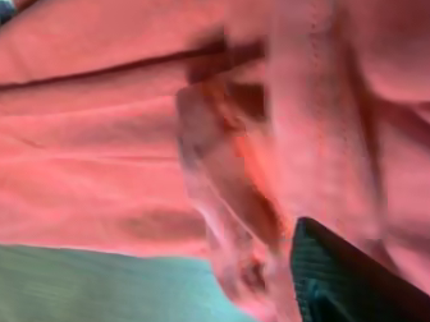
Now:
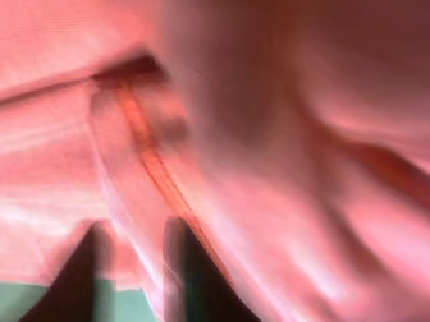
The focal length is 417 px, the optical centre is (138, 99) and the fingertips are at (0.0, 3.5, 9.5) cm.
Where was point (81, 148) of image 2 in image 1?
[163, 115]
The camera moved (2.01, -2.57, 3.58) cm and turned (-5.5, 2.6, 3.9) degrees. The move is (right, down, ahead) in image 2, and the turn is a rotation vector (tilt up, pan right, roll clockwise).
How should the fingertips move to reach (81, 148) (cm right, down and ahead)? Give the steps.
In image 1: (163, 115)
Lens distortion: small
Corrected for the turn = (163, 115) rotated by (5.5, -2.6, -3.9) degrees = (144, 74)
Disparity in y = 74 - 148 = -74 px
Pixels from centre = 74 - 99 = -25 px
Depth = (focal length · move down - pixels from centre · move ahead) / disparity = (417 · (-2.57) - (-25) · 3.58) / (-74) = (-1071.69 - (-89.5)) / (-74) = -982.19 / (-74) = 13.3 cm
Right of the camera = (x - centre x) · depth / focal length = (81 - 138) · 13.3 / 417 = -1.8 cm
Down from the camera = (y - centre y) · depth / focal length = (148 - 99) · 13.3 / 417 = 1.6 cm
Offset = (right, down, depth) - fingertips = (-1.8, 1.6, 13.3) - (0.0, 3.5, 9.5) = (-1.8, -1.9, 3.8) cm
Between the fingers? no
